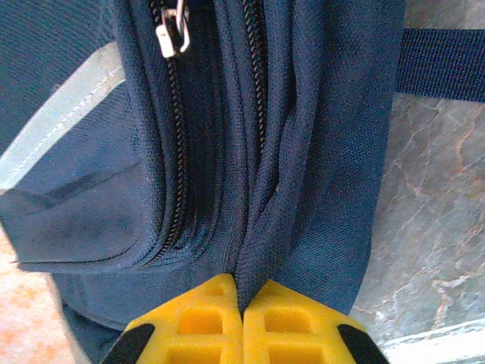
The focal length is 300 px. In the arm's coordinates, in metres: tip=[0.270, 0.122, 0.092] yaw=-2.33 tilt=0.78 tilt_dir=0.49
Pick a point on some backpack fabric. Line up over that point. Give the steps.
Backpack fabric: pixel (264, 228)
Where the gripper would land: (292, 262)
Gap right in the picture ≈ 0.008 m (measured parallel to the ground, though from here the point appears left of the landing spot)
Gap up in the picture ≈ 0.025 m
Picture right, in the arm's axes = (cos(yaw), sin(yaw)) = (cos(-2.33), sin(-2.33)) = (-0.688, -0.725)
Picture up, in the arm's axes = (-sin(yaw), cos(yaw)) = (0.725, -0.688)
Move = gap right × picture right + gap up × picture up = 0.008 × (-0.688, -0.725) + 0.025 × (0.725, -0.688) = (0.013, -0.023) m
Target = tip + move = (0.270, 0.122) + (0.013, -0.023) = (0.283, 0.099) m
Length of the move = √(0.013² + (-0.023)²) = 0.026 m
Lined up to begin with (within 0.02 m)? 0.026 ≥ 0.02, so no
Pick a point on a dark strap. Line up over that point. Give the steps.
Dark strap: pixel (443, 53)
Where the gripper would land: (292, 262)
Gap right in the picture ≈ 0.030 m
Gap up in the picture ≈ 0.076 m
Picture right, in the arm's axes = (cos(yaw), sin(yaw)) = (cos(-2.33), sin(-2.33)) = (-0.688, -0.725)
Picture up, in the arm's axes = (-sin(yaw), cos(yaw)) = (0.725, -0.688)
Move = gap right × picture right + gap up × picture up = 0.030 × (-0.688, -0.725) + 0.076 × (0.725, -0.688) = (0.034, -0.074) m
Target = tip + move = (0.270, 0.122) + (0.034, -0.074) = (0.304, 0.048) m
Length of the move = √(0.034² + (-0.074)²) = 0.081 m
Lined up to begin with (within 0.02 m)? 0.081 ≥ 0.02, so no
